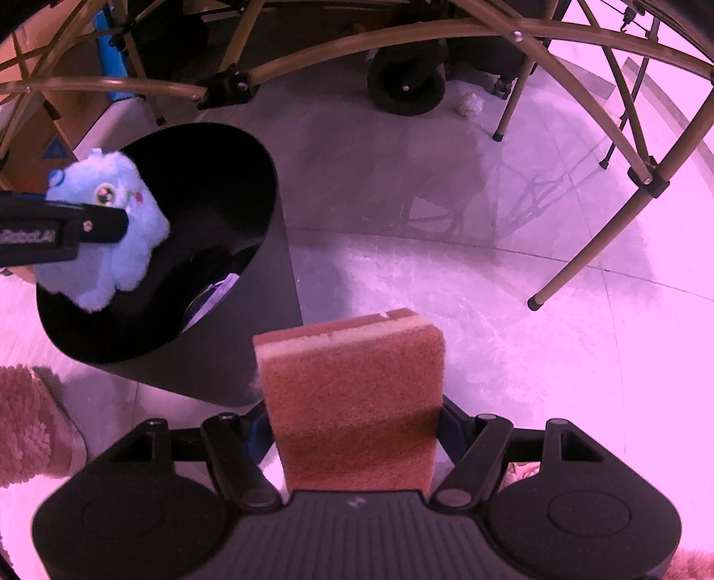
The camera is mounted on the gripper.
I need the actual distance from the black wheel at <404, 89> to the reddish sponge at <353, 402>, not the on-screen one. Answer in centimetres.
69.5cm
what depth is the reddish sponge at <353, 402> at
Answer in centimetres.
10.8cm
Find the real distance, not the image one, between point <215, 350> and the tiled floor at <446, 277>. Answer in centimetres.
38.8cm
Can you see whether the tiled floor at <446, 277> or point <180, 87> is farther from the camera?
The tiled floor at <446, 277>
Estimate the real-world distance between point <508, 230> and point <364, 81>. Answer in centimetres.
54.5cm
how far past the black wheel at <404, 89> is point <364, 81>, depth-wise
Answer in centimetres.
12.7cm
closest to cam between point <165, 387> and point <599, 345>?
Point <165, 387>
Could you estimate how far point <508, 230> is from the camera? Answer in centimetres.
54.3cm
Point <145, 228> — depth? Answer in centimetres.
15.7cm
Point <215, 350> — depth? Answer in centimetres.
20.1cm
